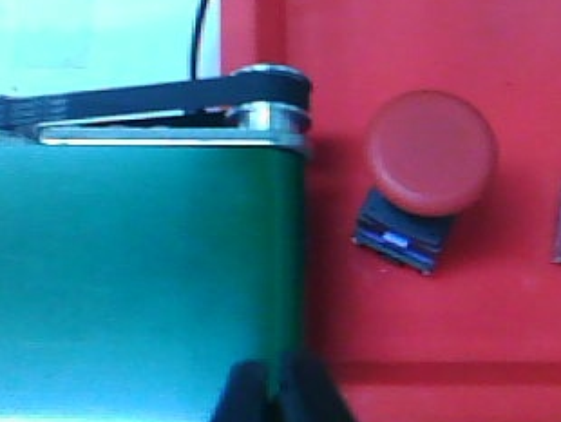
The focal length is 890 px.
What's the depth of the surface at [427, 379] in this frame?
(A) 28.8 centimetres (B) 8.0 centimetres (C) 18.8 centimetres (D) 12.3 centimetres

A

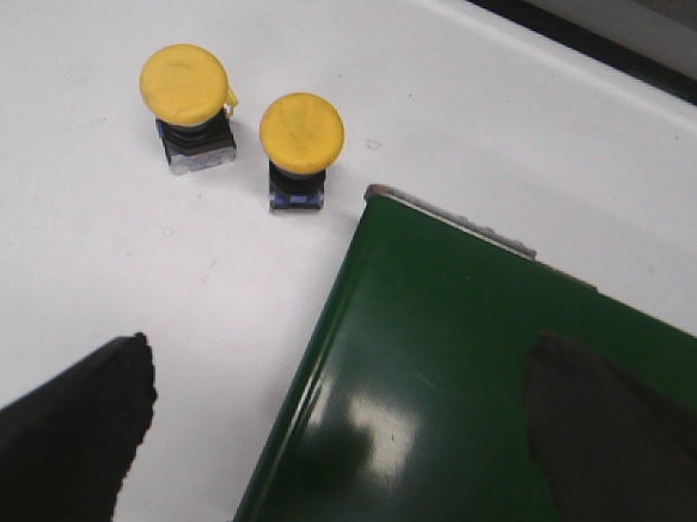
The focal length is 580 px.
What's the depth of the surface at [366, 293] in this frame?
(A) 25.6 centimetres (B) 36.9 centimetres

A

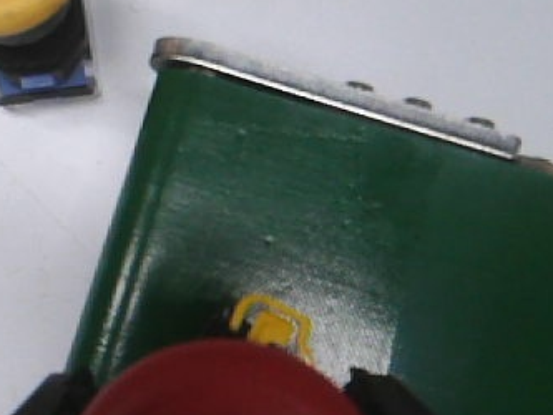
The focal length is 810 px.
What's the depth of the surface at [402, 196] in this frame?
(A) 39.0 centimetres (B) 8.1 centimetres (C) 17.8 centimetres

C

